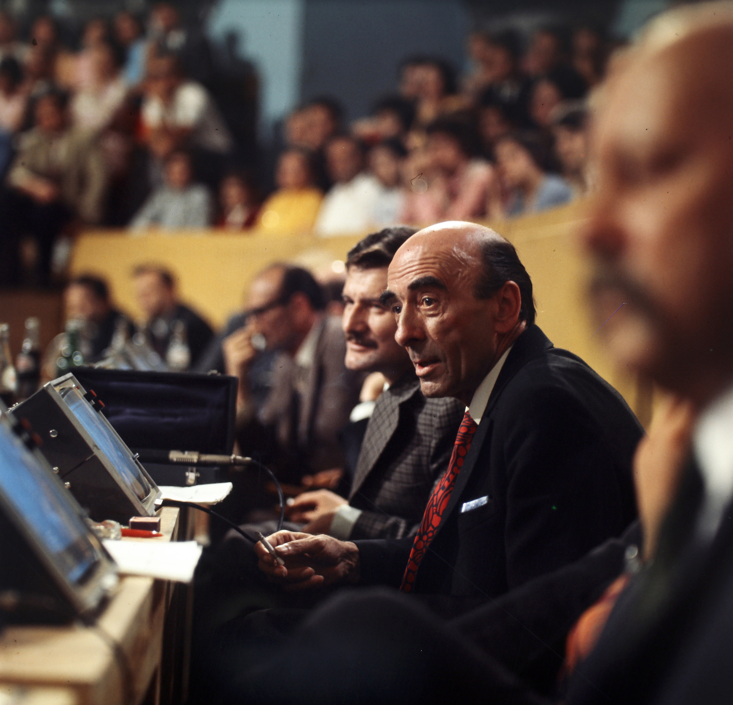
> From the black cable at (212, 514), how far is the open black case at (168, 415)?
0.262 m
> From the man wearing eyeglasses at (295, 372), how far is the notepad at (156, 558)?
1.160 m
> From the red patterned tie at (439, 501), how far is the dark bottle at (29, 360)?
1.282 m
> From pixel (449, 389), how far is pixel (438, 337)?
0.077 m
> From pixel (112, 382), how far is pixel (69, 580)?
0.674 m
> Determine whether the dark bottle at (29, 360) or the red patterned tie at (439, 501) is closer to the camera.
The red patterned tie
